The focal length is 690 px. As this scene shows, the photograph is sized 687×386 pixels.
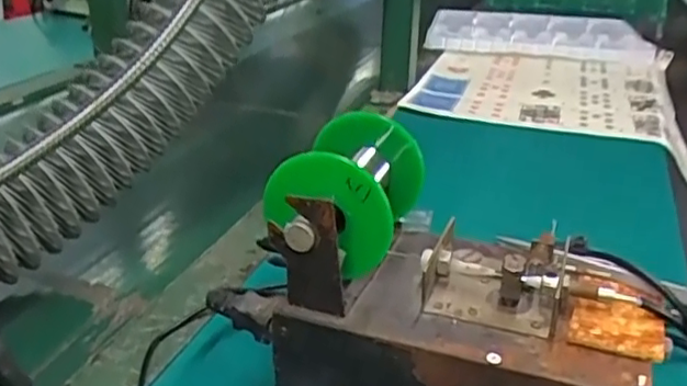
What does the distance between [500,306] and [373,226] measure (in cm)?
7.6

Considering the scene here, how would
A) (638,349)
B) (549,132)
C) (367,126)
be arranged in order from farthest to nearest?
(549,132), (367,126), (638,349)

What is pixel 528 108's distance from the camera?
0.861 m

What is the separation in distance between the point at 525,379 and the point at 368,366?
7.6 centimetres

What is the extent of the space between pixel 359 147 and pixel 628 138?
49.1cm

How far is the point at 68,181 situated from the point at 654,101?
0.747m

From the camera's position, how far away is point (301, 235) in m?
0.324

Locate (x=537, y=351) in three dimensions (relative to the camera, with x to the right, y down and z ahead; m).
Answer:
(0.090, 0.073, 0.317)

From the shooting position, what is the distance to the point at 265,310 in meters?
0.367

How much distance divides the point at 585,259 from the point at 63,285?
35.6 centimetres

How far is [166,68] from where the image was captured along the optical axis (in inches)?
19.08

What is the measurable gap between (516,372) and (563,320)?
1.87 inches

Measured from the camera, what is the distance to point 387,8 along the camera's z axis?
32.65 inches

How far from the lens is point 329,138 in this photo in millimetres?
411

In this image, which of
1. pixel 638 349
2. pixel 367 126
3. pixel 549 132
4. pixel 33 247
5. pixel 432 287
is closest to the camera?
pixel 638 349

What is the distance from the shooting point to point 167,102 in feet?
1.616

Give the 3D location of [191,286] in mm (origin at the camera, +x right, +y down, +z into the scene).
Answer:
(-108, 67, 488)

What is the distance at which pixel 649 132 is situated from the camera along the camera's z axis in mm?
790

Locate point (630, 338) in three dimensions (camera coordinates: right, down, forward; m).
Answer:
(0.133, 0.067, 0.317)

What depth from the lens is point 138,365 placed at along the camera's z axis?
40.8cm

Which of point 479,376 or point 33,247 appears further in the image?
point 33,247

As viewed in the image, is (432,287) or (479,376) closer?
(479,376)
